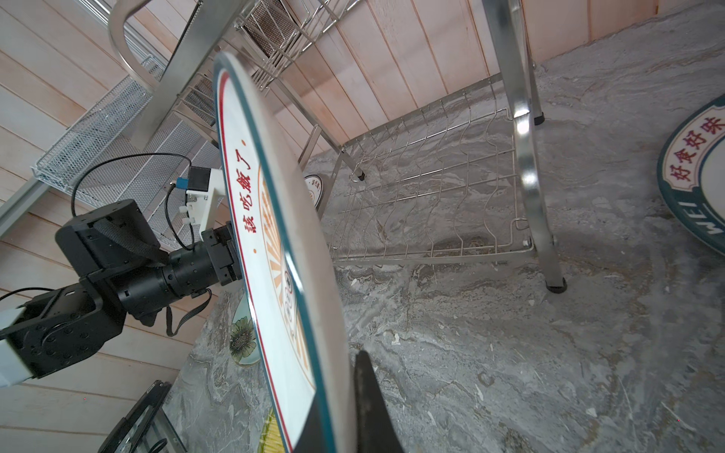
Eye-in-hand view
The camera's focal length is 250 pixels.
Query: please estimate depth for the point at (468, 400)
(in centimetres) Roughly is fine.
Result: The point at (468, 400) sits about 26 centimetres away.
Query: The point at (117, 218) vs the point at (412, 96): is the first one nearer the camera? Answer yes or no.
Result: yes
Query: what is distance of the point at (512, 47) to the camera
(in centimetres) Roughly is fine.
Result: 17 centimetres.
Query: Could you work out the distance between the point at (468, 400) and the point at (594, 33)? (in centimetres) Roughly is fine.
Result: 52 centimetres
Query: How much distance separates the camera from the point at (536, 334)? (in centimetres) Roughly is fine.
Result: The camera is 26 centimetres from the point at (536, 334).
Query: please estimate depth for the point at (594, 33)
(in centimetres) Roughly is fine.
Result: Roughly 40 centimetres.
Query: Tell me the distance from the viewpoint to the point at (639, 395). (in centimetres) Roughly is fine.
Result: Depth: 21 centimetres.
